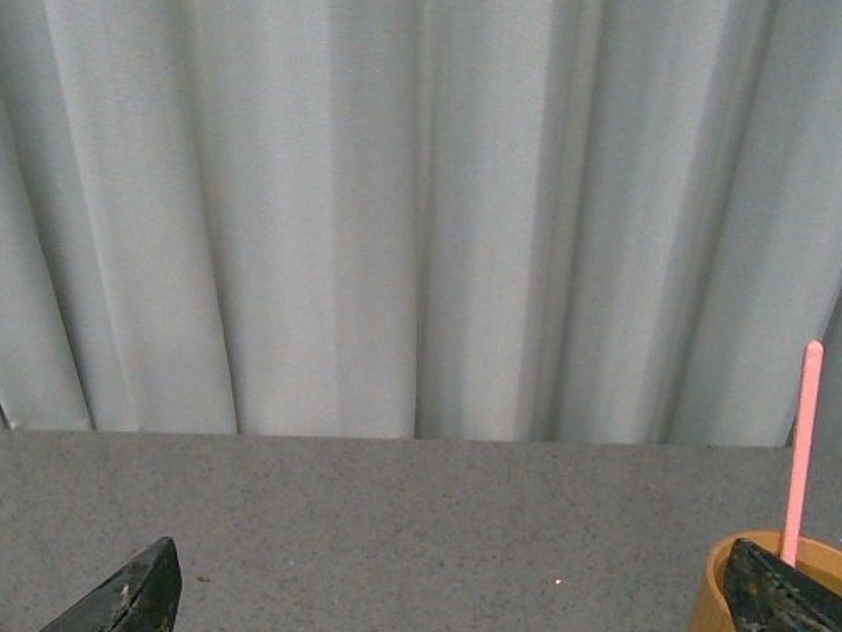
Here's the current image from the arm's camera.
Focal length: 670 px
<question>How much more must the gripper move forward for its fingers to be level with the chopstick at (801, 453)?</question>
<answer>Around 18.5 cm to go.</answer>
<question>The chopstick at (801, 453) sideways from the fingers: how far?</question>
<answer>18.9 cm right, approximately.</answer>
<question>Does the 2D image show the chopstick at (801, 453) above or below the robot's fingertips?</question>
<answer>The chopstick at (801, 453) appears above the robot's fingertips in the 2D image.</answer>
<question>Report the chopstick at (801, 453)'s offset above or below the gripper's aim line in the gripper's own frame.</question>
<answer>Shift 10.7 cm down.</answer>
